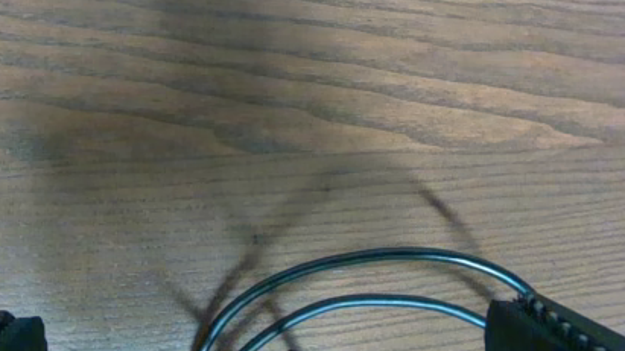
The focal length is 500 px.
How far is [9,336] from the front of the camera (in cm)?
8.4

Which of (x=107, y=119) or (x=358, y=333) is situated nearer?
(x=107, y=119)

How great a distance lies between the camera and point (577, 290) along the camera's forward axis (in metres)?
0.255

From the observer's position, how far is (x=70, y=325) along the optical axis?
0.571 feet

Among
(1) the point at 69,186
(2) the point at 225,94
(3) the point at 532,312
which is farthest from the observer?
(2) the point at 225,94

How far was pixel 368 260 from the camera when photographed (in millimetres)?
219

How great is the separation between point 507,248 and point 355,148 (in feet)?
0.293

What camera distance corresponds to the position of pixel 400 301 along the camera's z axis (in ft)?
0.722

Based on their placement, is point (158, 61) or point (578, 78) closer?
point (158, 61)

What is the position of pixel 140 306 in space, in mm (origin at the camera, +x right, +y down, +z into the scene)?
(-65, 50, 184)

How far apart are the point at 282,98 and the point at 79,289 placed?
0.113 m

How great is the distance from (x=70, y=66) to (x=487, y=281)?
0.206 metres

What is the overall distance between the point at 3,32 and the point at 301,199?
0.138 m

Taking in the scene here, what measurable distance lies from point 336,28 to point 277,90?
4.5 cm

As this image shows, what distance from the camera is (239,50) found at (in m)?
0.214

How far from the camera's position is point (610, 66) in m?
0.289

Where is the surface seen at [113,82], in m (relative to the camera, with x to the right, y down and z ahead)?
(-0.081, -0.038, 0.193)

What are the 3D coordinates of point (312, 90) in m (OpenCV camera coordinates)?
(-0.001, -0.039, 0.223)

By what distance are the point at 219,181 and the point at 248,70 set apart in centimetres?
5.1

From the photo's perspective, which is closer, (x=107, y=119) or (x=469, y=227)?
(x=107, y=119)

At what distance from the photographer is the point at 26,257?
0.172 meters

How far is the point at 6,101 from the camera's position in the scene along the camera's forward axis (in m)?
0.178

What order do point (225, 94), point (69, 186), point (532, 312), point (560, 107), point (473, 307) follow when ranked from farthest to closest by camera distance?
point (560, 107)
point (473, 307)
point (225, 94)
point (69, 186)
point (532, 312)
